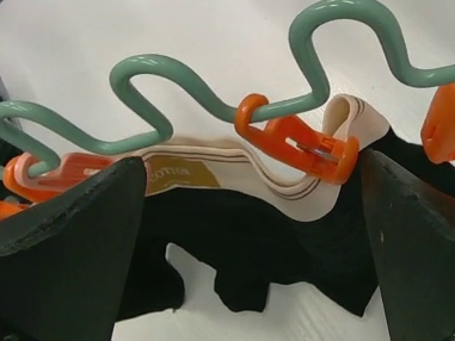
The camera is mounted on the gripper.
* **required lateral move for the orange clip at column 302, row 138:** Right.
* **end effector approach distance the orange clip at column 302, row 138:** 1.2 cm.
